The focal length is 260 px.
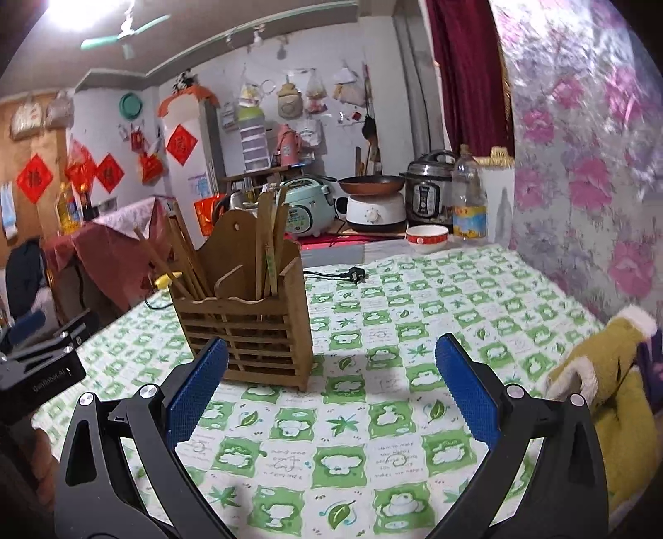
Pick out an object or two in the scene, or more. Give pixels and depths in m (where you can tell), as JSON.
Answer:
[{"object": "steel pressure cooker", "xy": [429, 192], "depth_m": 0.811}, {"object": "pale green rice cooker", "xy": [308, 205], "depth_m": 0.886}, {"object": "copper-coloured frying pan", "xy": [370, 182]}, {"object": "green-and-white checked oilcloth", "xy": [373, 414], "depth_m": 0.215}]

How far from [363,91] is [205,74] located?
176.9 cm

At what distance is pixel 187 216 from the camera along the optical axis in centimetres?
240.7

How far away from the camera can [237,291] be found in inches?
10.54

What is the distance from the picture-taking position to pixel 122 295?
1.28 metres

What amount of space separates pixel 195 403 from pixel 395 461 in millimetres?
179

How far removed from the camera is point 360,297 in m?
0.46

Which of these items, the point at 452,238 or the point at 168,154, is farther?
the point at 168,154

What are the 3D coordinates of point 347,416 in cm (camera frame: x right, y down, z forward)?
(1.5, 14.8, 21.8)

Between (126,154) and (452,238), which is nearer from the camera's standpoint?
(452,238)

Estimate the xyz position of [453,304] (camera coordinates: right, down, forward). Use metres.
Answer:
(0.200, 0.065, 0.384)

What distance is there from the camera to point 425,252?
0.63 m

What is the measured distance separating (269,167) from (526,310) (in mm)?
2151

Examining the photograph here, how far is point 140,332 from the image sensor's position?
39.7cm

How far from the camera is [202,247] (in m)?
0.29

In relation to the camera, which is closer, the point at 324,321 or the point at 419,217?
the point at 324,321

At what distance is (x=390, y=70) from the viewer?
5.635 feet

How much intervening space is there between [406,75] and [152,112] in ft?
9.49
